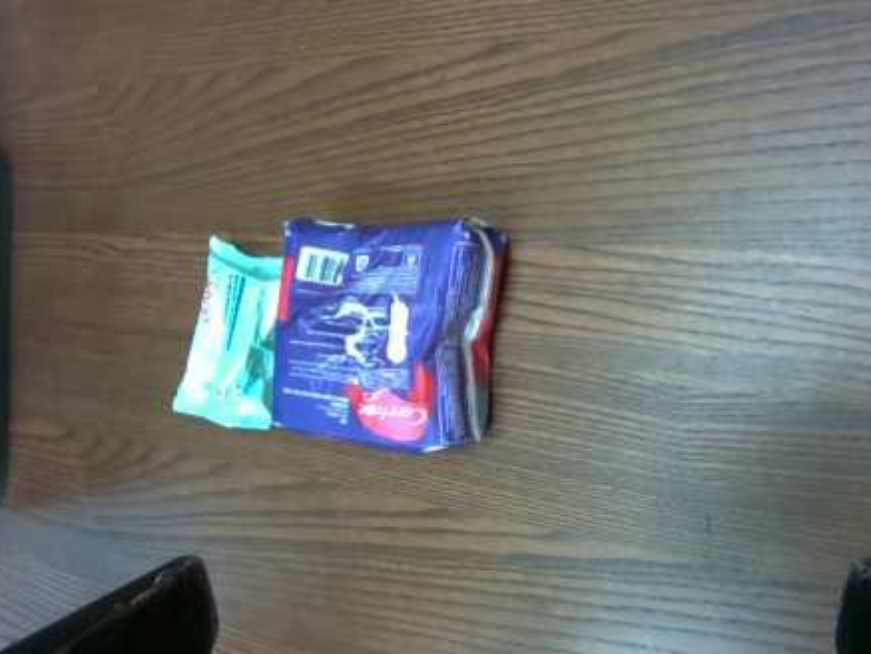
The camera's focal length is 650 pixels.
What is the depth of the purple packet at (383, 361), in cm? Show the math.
Real size ~ 11.9 cm
Opposite edges: (376, 443), (396, 227)
Apparent size = sqrt((396 - 376)**2 + (443 - 227)**2) = 217 px
Distance from the camera = focal length * real size / apparent size = 650 * 11.9 / 217 = 35.6 cm
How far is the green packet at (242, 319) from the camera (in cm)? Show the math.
Real size ~ 11.5 cm
Opposite edges: (219, 423), (257, 257)
Apparent size = sqrt((257 - 219)**2 + (423 - 257)**2) = 170 px
Distance from the camera = focal length * real size / apparent size = 650 * 11.5 / 170 = 44.0 cm
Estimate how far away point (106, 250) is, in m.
0.520
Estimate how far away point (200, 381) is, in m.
0.432
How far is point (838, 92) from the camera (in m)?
0.315
